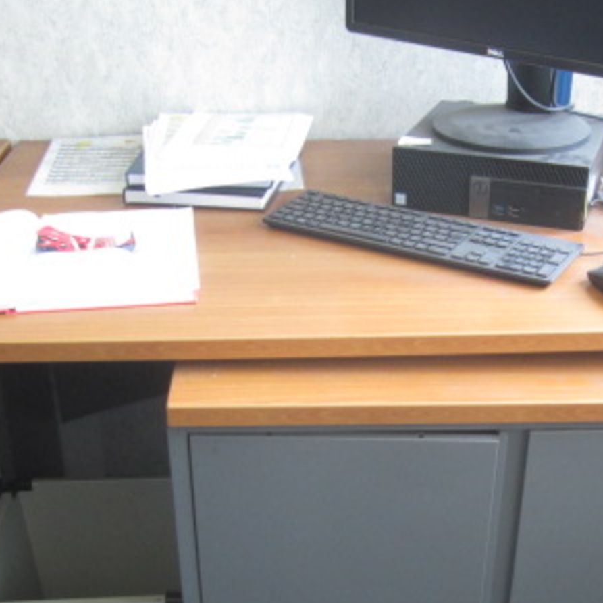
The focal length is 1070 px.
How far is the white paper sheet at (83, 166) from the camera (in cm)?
165.9
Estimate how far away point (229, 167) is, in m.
1.57
